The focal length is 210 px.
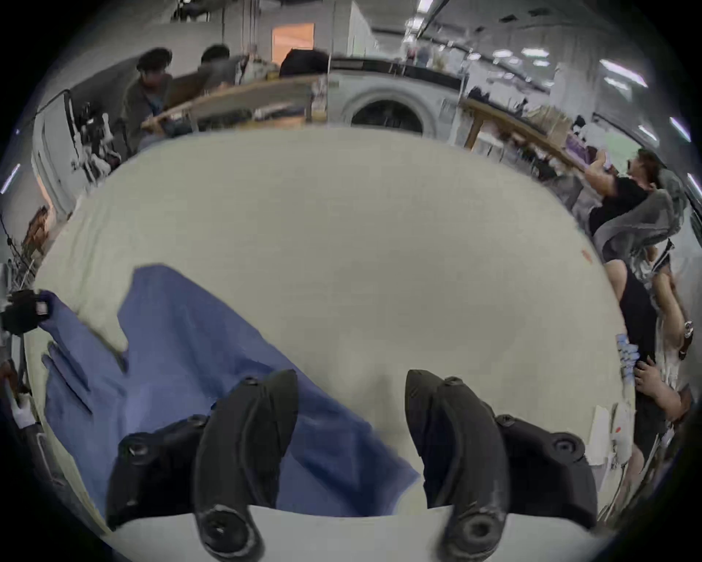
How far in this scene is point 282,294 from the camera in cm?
17.4

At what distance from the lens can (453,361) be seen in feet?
0.492

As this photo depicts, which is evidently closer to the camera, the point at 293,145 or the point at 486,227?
the point at 486,227

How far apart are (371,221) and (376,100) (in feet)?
2.804

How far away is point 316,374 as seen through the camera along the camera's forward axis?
0.457 feet

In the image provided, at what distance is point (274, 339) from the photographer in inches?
5.95

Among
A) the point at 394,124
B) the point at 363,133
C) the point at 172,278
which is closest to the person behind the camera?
the point at 172,278

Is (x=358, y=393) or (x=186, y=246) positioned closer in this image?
(x=358, y=393)

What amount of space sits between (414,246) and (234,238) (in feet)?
0.660

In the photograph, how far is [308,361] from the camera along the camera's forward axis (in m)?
0.144

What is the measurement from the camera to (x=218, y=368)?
0.409 feet

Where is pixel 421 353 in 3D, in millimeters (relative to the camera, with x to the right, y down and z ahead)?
(56, 57, 153)

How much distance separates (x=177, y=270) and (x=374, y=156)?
37.7 centimetres

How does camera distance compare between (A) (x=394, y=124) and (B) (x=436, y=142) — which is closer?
(B) (x=436, y=142)

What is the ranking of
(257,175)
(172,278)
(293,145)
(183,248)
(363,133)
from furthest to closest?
(363,133) → (293,145) → (257,175) → (183,248) → (172,278)

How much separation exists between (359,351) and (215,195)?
30.2cm

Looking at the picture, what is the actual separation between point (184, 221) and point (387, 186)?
11.91 inches

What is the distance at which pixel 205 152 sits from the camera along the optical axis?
37.8 cm

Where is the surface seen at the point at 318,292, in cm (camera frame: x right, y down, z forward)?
(-2.8, 1.0, 17.8)

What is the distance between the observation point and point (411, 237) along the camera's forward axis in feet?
0.746

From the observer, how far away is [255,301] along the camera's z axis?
0.552ft

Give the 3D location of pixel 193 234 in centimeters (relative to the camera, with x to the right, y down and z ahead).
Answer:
(-19.9, -5.9, 21.0)
